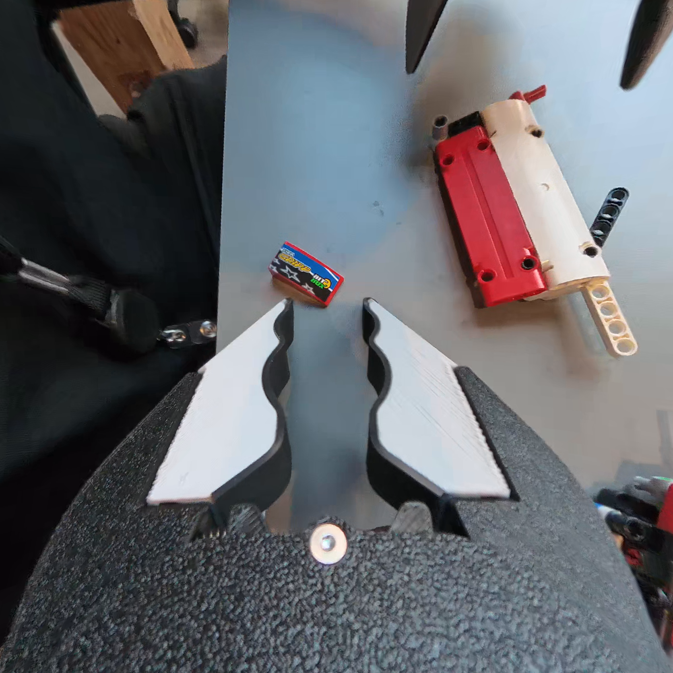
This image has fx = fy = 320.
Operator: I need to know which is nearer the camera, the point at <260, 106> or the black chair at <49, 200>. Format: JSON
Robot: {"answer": "black chair at <49, 200>"}
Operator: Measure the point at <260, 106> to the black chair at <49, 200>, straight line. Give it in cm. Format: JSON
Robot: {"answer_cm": 11.7}
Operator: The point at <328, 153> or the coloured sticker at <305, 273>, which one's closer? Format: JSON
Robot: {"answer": "coloured sticker at <305, 273>"}
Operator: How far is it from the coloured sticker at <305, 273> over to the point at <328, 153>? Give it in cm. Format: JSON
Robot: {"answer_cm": 7.5}
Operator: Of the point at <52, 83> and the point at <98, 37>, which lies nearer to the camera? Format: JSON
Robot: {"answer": "point at <52, 83>"}
